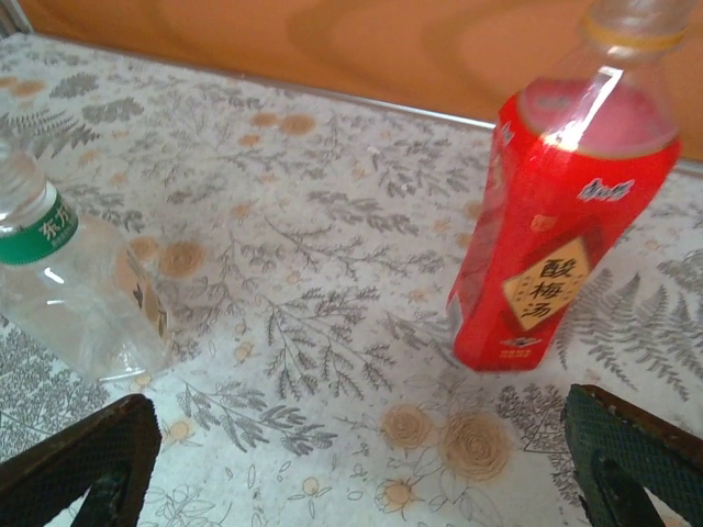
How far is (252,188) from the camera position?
0.401 meters

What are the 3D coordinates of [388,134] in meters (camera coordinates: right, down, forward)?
(0.037, -0.140, 0.449)

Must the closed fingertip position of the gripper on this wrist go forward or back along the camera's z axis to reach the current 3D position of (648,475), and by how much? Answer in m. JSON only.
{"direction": "back", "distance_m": 0.027}

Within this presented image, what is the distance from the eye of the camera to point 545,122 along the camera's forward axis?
0.506 ft

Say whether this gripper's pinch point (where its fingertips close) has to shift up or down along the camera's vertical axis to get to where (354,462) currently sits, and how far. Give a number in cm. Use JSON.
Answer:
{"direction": "down", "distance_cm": 8.1}

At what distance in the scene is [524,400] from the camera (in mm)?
268

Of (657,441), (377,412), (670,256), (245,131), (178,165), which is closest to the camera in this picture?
(657,441)

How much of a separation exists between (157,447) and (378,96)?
497mm

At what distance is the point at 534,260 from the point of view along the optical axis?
189mm

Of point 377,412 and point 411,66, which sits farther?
point 411,66

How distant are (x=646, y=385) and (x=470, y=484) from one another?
13.5cm

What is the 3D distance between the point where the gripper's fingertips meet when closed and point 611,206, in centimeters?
12.6

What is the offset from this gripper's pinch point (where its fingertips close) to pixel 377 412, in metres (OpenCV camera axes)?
(0.013, 0.058, 0.170)

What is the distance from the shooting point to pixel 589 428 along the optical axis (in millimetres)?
85

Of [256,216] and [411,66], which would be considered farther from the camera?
[411,66]

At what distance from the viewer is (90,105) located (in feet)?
1.642

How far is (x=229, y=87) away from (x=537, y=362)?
1.514 ft

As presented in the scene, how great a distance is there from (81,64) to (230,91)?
0.231 metres

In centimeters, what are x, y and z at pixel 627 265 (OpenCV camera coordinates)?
(21.5, -0.2, 33.3)

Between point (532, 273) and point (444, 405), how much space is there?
11.3cm

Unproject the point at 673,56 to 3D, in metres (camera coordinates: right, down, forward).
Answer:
(0.287, -0.189, 0.379)

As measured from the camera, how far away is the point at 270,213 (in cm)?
37.9

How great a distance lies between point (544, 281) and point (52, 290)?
239 millimetres

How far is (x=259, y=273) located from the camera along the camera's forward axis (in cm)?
33.7

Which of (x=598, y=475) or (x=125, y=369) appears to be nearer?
(x=598, y=475)

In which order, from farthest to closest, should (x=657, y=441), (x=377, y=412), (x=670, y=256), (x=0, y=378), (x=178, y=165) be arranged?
(x=178, y=165), (x=670, y=256), (x=0, y=378), (x=377, y=412), (x=657, y=441)

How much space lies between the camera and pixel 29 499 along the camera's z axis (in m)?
0.060
